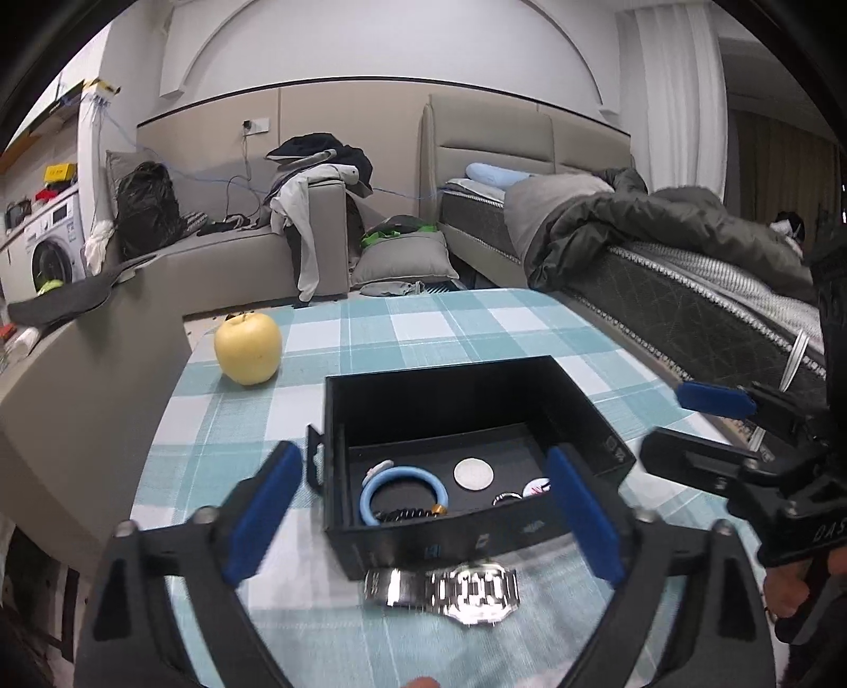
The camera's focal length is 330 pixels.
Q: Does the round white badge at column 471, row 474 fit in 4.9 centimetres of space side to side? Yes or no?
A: yes
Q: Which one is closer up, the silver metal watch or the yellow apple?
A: the silver metal watch
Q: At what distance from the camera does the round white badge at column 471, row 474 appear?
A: 23.2 centimetres
